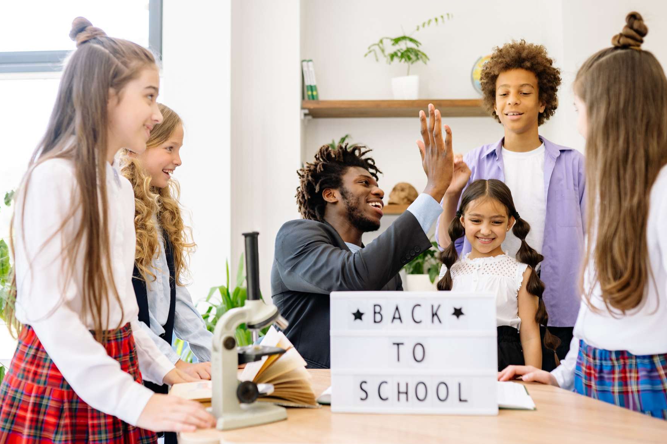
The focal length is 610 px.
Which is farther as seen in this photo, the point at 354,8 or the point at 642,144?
the point at 354,8

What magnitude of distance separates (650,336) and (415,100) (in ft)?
8.82

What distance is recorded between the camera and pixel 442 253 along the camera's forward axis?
6.66 ft

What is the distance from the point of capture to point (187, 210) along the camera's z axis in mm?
3419

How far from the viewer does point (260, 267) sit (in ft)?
13.2

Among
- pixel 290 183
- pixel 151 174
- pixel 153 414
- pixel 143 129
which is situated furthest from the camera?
pixel 290 183

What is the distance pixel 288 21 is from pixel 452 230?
2.12 meters

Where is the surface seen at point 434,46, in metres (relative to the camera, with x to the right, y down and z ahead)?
(0.64, -1.10, 3.85)

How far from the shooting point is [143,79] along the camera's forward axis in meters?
1.19

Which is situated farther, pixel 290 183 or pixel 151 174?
pixel 290 183

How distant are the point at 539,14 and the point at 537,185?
7.07ft

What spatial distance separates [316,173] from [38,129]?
2.29 metres

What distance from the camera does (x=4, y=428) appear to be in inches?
41.8

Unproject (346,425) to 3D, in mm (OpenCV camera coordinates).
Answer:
(21, 323, 965)

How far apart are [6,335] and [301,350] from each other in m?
2.40

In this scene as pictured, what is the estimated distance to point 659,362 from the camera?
1058mm

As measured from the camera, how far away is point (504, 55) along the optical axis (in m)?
2.11

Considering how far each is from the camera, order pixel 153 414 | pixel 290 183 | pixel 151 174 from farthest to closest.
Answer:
pixel 290 183, pixel 151 174, pixel 153 414

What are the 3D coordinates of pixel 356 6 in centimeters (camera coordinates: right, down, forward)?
(14, -137, 390)

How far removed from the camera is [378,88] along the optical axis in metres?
3.87

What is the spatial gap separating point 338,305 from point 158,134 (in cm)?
104

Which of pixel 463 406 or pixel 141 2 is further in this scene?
pixel 141 2

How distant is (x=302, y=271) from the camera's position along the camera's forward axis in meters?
1.78
